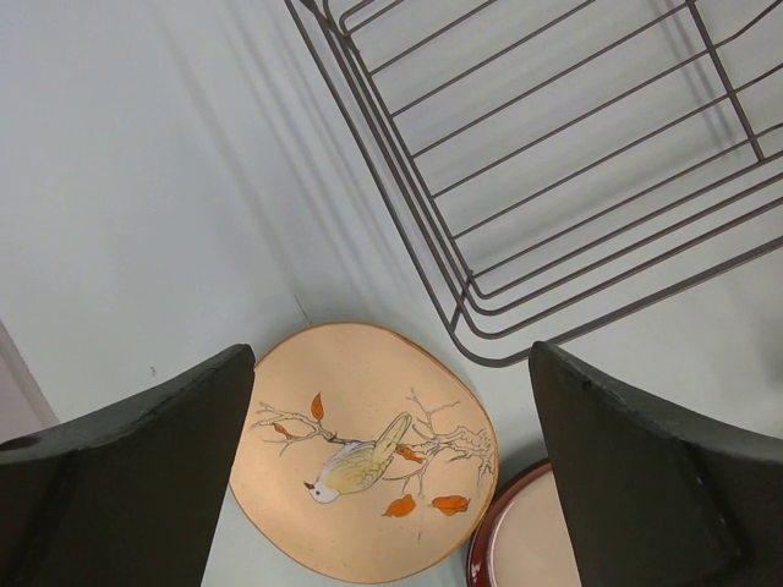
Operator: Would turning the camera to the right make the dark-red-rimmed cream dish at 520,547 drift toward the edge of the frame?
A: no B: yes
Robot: A
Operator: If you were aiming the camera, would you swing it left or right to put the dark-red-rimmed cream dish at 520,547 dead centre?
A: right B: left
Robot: A
